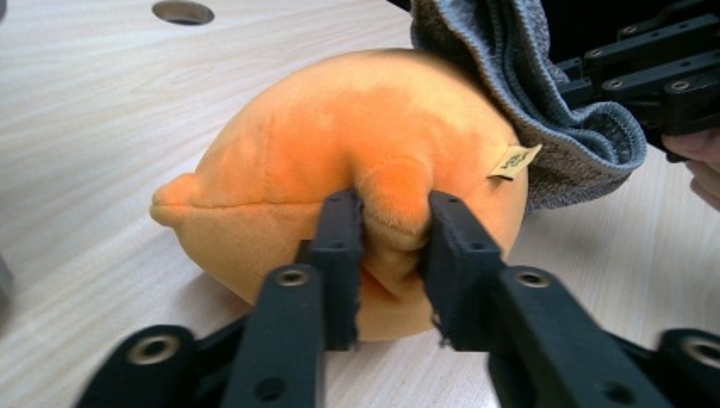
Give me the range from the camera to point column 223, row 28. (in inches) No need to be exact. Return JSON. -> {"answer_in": 13}
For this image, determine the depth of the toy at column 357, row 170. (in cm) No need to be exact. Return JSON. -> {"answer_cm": 10}
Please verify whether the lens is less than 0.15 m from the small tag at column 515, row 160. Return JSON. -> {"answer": true}
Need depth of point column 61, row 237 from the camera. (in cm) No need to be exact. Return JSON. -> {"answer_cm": 16}
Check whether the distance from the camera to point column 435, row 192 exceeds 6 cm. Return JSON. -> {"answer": true}
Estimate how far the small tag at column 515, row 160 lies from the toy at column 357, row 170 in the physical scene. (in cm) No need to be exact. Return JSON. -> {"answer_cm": 5}
